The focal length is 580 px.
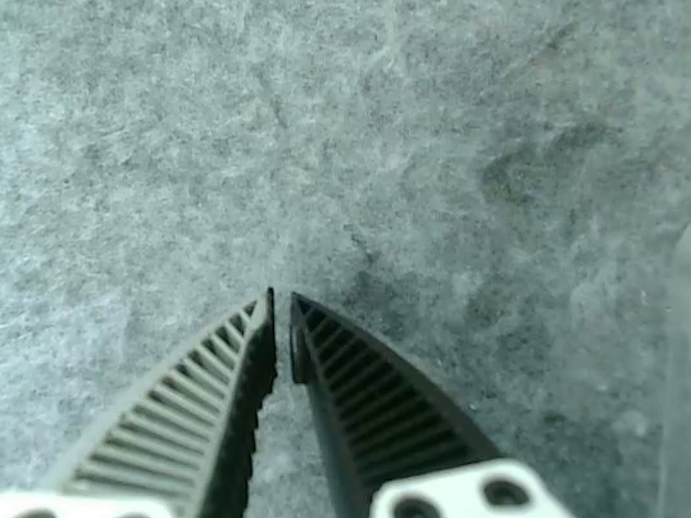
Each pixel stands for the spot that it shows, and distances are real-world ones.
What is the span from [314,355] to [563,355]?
2.56 inches

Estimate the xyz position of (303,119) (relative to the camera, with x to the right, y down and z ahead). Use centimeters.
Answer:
(-1.1, -3.7, 15.3)

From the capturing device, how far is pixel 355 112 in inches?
6.03

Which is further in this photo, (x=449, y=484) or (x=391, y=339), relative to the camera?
(x=391, y=339)

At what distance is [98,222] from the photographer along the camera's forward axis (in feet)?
0.489

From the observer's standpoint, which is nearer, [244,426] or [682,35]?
[244,426]

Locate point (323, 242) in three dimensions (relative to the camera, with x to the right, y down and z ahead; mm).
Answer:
(-6, -4, 147)

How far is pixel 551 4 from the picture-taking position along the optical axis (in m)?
0.159

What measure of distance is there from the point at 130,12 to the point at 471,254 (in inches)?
4.52

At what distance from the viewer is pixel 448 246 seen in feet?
0.480

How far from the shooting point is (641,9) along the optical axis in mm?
159

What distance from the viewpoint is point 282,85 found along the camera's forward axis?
0.509ft

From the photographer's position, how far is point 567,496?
0.442 feet

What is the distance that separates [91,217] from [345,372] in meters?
0.084

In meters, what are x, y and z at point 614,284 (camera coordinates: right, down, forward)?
(0.066, 0.006, 0.144)

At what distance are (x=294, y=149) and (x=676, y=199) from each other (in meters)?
0.099

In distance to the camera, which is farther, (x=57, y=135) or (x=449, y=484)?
(x=57, y=135)

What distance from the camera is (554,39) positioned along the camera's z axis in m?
0.157

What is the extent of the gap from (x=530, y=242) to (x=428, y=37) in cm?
6.2

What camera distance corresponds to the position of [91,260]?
147 mm

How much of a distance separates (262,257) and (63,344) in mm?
53
